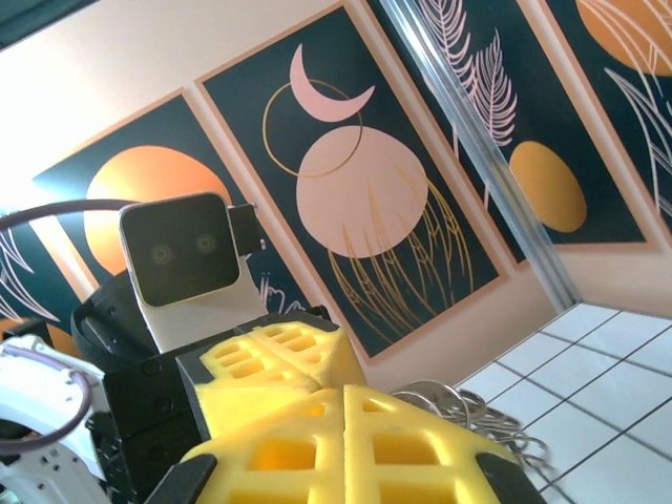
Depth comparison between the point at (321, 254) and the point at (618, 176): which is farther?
The point at (321, 254).
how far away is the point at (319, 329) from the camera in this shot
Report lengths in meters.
0.144 m or so.
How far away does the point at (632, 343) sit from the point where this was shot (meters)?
0.588 m.
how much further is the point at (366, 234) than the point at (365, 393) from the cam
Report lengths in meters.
The point at (366, 234) is farther by 0.716 m.
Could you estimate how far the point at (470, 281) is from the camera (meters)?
Somewhere near 0.822 m.
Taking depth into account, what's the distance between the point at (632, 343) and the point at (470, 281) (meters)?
roughly 0.292 m
